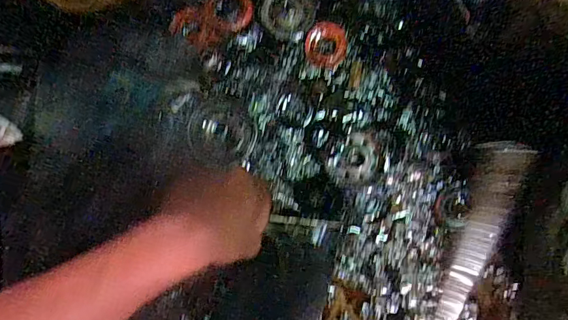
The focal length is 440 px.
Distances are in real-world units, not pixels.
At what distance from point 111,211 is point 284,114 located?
0.676 ft

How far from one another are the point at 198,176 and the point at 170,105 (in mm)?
81

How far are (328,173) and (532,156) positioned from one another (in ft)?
0.666

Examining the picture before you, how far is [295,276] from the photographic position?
423mm

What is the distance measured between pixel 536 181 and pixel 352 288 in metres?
0.220

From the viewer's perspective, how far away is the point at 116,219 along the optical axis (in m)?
0.429

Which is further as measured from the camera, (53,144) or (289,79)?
(289,79)

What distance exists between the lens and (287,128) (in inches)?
19.22

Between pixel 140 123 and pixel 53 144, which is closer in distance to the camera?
pixel 53 144

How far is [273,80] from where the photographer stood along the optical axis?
489mm

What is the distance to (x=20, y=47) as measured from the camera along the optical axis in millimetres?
390

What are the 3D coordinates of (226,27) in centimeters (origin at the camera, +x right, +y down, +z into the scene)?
(-6.4, -14.8, 48.7)

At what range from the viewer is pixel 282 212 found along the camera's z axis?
486 mm

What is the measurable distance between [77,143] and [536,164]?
443mm

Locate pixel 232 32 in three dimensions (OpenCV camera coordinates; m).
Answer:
(-0.058, -0.143, 0.488)

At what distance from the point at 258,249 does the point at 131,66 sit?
23.2 centimetres

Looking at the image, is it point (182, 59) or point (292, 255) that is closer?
point (292, 255)

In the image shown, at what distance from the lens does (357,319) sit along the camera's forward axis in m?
0.492

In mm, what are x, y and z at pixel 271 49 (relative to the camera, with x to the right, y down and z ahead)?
(-14, -123, 490)

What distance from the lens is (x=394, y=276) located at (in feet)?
1.621

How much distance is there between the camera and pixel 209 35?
48.4 cm
